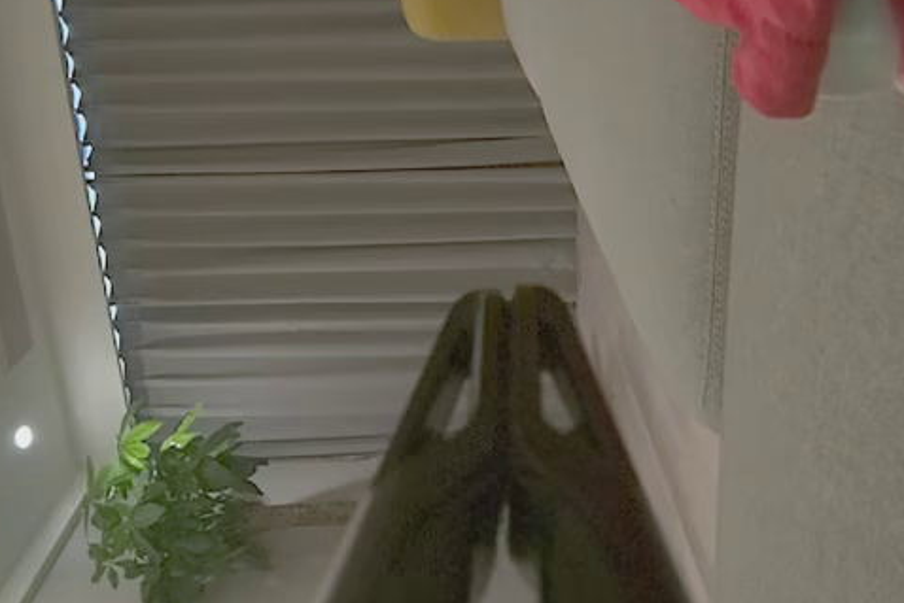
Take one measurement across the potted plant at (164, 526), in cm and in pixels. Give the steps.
Actual size ≈ 59.4 cm
Opposite edges: (86, 533), (254, 520)
Size in the image = √((254 - 86)² + (533 - 520)²) = 169 px
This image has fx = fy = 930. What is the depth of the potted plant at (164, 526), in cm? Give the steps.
Depth = focal length × actual size / size in the image = 930 × 59.4 / 169 = 326.9 cm
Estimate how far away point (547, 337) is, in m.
0.094
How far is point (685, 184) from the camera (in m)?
0.617
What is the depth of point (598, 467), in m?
0.077
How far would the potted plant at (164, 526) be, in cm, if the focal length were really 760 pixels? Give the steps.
Depth = focal length × actual size / size in the image = 760 × 59.4 / 169 = 267.1 cm
